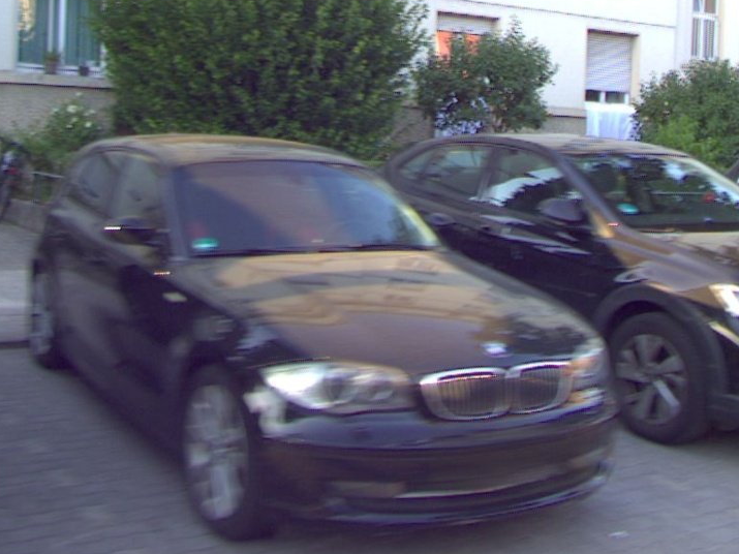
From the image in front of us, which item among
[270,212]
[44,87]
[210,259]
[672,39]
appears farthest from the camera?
[672,39]

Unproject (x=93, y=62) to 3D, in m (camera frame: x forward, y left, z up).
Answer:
(16.39, 4.60, 3.40)

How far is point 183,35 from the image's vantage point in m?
12.7

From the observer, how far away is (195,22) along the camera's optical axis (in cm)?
1252

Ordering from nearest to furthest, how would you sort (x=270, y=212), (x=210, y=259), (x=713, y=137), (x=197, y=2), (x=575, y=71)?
1. (x=210, y=259)
2. (x=270, y=212)
3. (x=197, y=2)
4. (x=713, y=137)
5. (x=575, y=71)

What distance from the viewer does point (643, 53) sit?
23405 millimetres

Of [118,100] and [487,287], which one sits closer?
[487,287]

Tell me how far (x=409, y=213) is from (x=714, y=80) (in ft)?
55.6

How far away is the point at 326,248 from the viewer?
183 inches

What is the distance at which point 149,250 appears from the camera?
4600 mm

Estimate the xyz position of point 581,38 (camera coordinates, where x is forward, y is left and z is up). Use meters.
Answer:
(22.49, -4.69, 5.08)

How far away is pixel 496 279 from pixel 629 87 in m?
19.9

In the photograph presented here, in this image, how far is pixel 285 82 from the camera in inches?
508

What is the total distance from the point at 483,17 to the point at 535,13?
1314mm

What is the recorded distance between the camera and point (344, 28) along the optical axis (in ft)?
42.2

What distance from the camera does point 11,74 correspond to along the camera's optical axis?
50.6 ft

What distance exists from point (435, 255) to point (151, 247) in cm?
129

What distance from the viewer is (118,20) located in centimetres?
1314

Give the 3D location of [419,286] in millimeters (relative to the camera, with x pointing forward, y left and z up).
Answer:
(4083, -189, -32)

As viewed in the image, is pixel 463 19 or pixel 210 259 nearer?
pixel 210 259

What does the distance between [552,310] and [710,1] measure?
23.2 m

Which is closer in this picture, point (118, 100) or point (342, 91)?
point (342, 91)

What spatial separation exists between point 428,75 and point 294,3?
18.2 feet
